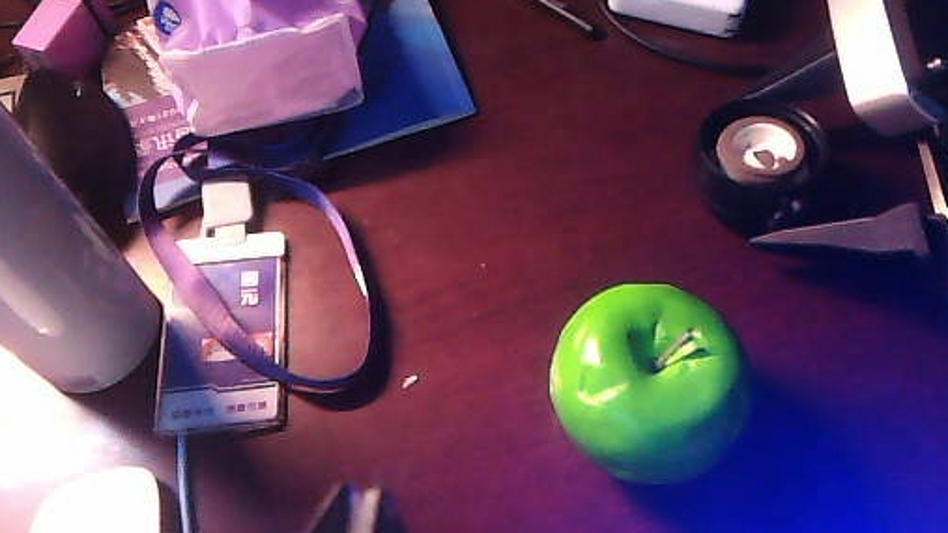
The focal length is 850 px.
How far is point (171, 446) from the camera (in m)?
0.40
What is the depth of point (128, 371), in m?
0.42
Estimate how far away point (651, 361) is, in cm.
34.1
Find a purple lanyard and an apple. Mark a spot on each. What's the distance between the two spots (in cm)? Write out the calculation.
Purple lanyard: at (206, 300), depth ≈ 43.5 cm
Apple: at (646, 373), depth ≈ 33.5 cm
Offset across the image ≈ 20.2 cm
Depth offset = 43.5 − 33.5 = 10.0 cm
Total distance = √(offset across the image² + depth offset²) = √(20.2² + 10.0²) = 22.5 cm
